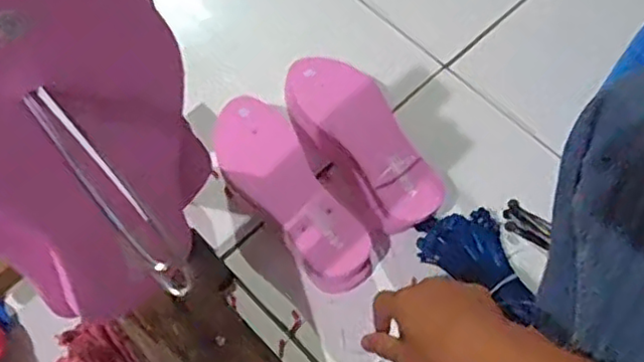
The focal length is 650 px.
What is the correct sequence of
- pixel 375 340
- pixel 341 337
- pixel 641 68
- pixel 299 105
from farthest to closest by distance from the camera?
pixel 299 105 → pixel 341 337 → pixel 641 68 → pixel 375 340

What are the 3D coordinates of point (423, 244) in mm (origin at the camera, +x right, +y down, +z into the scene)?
(115, 73, 744)

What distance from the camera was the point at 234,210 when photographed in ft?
2.51

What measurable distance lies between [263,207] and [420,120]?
0.28m

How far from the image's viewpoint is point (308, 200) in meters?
0.71

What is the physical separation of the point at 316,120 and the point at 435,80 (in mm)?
192

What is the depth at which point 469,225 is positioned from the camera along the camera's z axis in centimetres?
73.0

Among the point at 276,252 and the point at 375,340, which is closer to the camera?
the point at 375,340

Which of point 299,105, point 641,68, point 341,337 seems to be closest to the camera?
point 641,68

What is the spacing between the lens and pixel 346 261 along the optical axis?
2.305ft

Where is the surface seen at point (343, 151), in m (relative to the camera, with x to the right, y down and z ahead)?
(0.025, -0.034, 0.751)

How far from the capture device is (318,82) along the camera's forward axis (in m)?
0.79

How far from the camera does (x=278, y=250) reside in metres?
0.75

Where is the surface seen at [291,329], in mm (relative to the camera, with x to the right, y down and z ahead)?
(-34, 164, 720)

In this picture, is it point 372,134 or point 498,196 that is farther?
point 498,196

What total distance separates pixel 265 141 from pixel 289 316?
201 millimetres

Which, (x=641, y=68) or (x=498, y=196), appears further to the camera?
(x=498, y=196)

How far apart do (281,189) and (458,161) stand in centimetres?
27.1

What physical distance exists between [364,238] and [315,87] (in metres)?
0.20

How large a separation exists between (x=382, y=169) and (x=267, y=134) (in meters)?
0.14

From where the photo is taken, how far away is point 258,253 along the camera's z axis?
747 millimetres

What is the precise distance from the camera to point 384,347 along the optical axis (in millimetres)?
524

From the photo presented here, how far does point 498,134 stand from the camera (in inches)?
33.36
